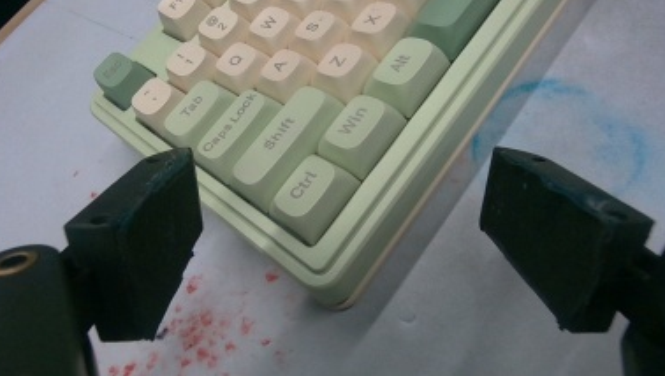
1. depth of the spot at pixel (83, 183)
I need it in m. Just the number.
0.185
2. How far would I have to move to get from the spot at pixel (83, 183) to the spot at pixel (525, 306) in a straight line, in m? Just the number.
0.197
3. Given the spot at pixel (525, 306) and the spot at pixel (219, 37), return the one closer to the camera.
spot at pixel (525, 306)
